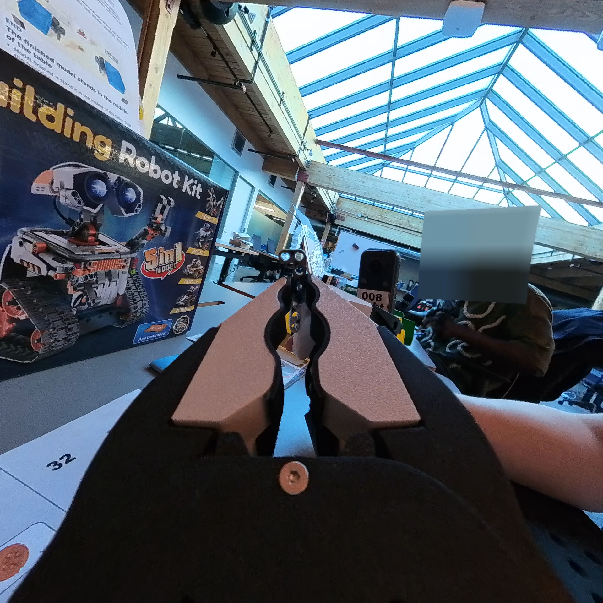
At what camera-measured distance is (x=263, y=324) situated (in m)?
0.097

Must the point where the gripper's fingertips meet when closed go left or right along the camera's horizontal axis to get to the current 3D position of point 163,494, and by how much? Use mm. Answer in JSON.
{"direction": "left", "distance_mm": 25}

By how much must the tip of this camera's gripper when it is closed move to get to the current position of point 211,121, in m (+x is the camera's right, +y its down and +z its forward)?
(-1.772, -3.527, 4.830)

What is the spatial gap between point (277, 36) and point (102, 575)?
570.5cm

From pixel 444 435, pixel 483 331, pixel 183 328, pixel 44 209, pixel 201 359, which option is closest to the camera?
pixel 444 435

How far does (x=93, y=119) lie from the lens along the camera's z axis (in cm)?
19.1

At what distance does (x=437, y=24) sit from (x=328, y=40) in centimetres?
163.6

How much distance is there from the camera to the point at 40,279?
196 mm

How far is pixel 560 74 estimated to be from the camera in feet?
12.452

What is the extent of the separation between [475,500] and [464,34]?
290.5 cm

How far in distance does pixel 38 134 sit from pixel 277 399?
0.236 m

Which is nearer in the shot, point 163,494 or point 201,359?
point 163,494

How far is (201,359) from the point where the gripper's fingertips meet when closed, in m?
0.084

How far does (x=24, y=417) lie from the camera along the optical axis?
17.7 centimetres

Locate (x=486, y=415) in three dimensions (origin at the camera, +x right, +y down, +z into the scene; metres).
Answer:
(0.196, 0.121, 0.268)

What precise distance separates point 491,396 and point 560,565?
103.1 centimetres

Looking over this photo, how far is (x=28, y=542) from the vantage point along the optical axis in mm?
116

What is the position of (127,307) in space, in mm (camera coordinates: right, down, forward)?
(-189, 7, 275)

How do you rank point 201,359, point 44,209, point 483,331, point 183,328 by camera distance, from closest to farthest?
point 201,359, point 44,209, point 183,328, point 483,331

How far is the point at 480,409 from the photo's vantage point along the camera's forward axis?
0.273m

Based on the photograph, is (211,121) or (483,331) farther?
(211,121)

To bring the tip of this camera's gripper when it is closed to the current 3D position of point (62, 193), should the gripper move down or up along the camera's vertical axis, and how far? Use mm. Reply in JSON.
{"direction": "up", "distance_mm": 66}

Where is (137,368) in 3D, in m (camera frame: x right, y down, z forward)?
(-0.175, 0.072, 0.271)

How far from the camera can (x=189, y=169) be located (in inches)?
11.29

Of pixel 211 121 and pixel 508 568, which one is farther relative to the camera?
pixel 211 121

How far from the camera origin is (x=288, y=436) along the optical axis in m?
0.247

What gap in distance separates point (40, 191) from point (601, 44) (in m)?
2.766
